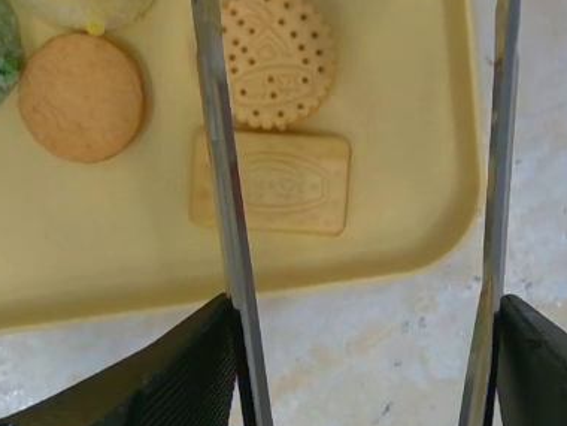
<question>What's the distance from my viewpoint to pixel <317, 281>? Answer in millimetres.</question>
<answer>Somewhere near 246 millimetres.</answer>
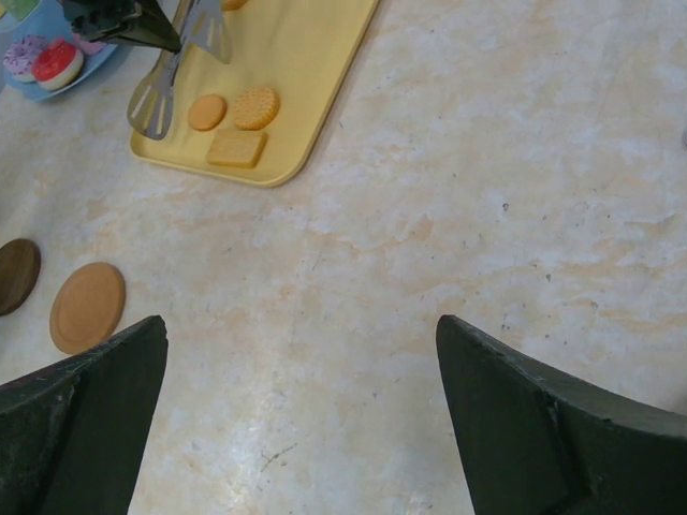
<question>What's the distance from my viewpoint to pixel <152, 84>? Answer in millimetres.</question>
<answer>Somewhere near 456 millimetres.</answer>
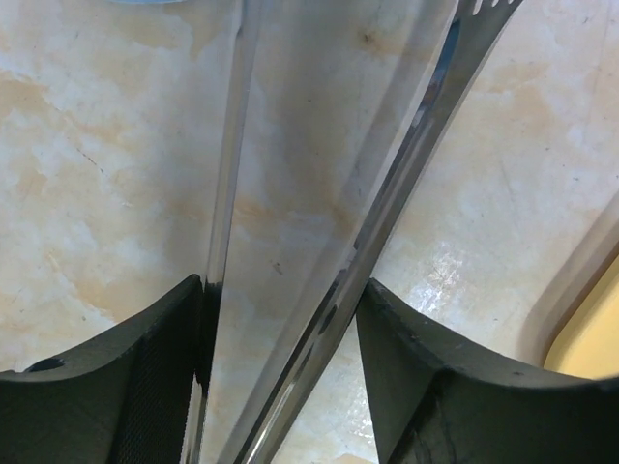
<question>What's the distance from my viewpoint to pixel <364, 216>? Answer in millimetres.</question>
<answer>Somewhere near 149 millimetres.</answer>
